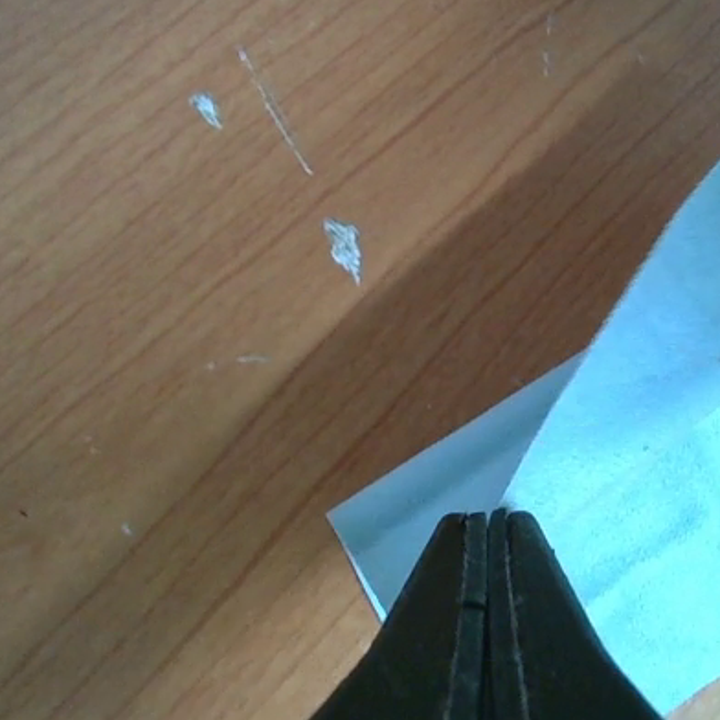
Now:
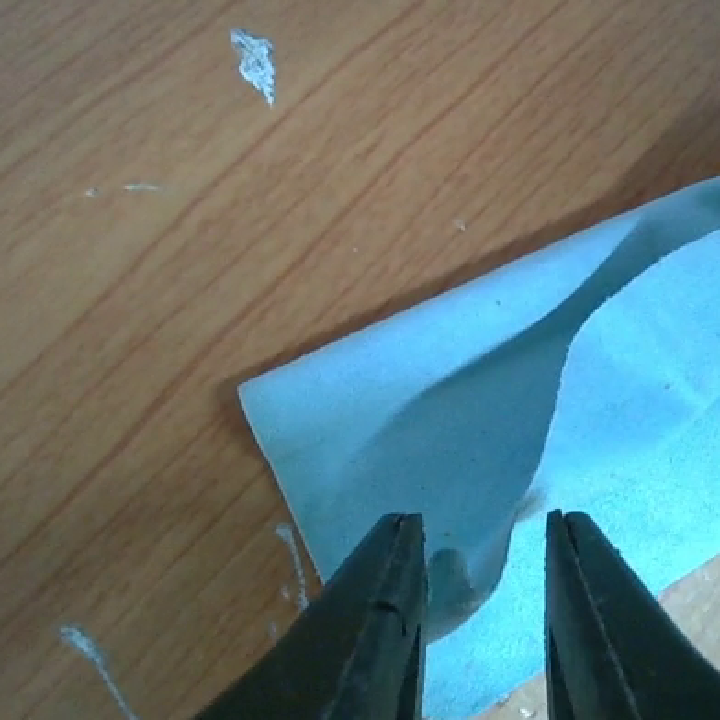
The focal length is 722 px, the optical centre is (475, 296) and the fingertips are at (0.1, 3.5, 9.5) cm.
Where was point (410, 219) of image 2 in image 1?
[475, 377]
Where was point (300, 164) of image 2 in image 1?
[382, 333]
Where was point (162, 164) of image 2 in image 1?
[269, 338]
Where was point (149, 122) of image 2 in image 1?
[259, 302]
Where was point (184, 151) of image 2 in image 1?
[287, 326]
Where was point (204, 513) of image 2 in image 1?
[307, 637]
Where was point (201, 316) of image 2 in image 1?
[303, 468]
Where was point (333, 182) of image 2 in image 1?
[410, 348]
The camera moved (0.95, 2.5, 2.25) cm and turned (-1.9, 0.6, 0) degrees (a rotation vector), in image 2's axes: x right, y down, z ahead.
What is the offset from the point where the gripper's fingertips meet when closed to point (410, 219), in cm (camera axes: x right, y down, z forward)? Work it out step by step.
Match in image 1: (475, 377)
Lens distortion: small
Without the rotation = (475, 377) rotated by (1.9, -0.6, 0) degrees = (467, 353)
Disparity in y = 353 - 219 = 134 px
Pixels from centre = 353 - 296 = 57 px
Depth = (focal length × move down - pixels from centre × move ahead) / disparity = (722 × 2.5 - 57 × 2.25) / 134 = (1805 - 128.25) / 134 = 1676.75 / 134 = 12.5 cm
Right of the camera = (x - centre x) × depth / focal length = (410 - 475) × 12.5 / 722 = -1.1 cm
Down from the camera = (y - centre y) × depth / focal length = (219 - 296) × 12.5 / 722 = -1.3 cm
Offset = (right, down, depth) - fingertips = (-1.1, -1.3, 12.5) - (0.1, 3.5, 9.5) = (-1.2, -4.8, 3.0) cm
Between the fingers? no
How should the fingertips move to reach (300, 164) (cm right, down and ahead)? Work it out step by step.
Match in image 1: (382, 333)
Lens distortion: small
Without the rotation = (382, 333) rotated by (1.9, -0.6, 0) degrees = (374, 309)
Disparity in y = 309 - 164 = 145 px
Pixels from centre = 309 - 296 = 13 px
Depth = (focal length × move down - pixels from centre × move ahead) / disparity = (722 × 2.5 - 13 × 2.25) / 145 = (1805 - 29.25) / 145 = 1775.75 / 145 = 12.2 cm
Right of the camera = (x - centre x) × depth / focal length = (300 - 475) × 12.2 / 722 = -3.0 cm
Down from the camera = (y - centre y) × depth / focal length = (164 - 296) × 12.2 / 722 = -2.2 cm
Offset = (right, down, depth) - fingertips = (-3.0, -2.2, 12.2) - (0.1, 3.5, 9.5) = (-3.1, -5.7, 2.7) cm
Between the fingers? no
